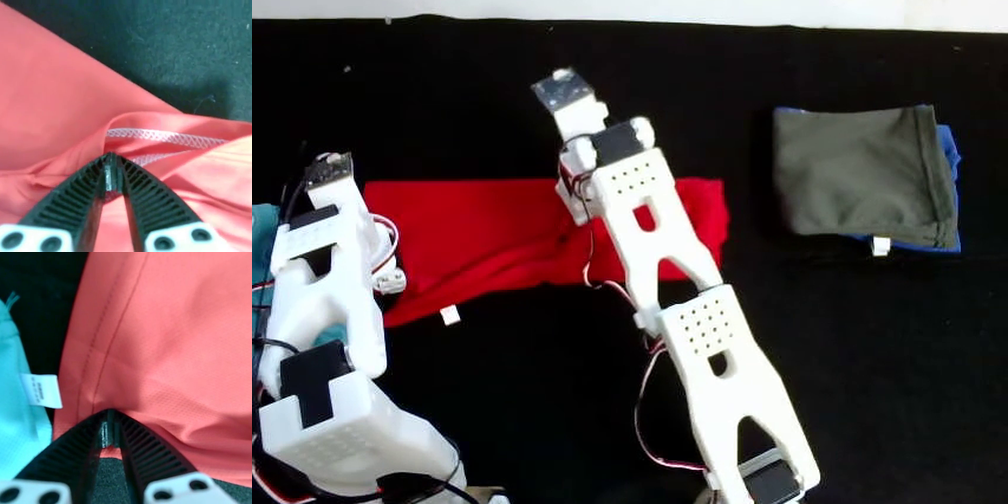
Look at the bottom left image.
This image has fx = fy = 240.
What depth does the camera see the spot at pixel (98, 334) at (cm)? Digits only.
11.8
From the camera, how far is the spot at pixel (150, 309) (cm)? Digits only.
11.1
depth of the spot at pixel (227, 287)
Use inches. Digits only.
4.4
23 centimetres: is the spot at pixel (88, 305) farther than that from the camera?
no
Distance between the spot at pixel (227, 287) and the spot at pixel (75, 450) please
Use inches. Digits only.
3.9
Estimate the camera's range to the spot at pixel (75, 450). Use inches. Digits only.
3.7
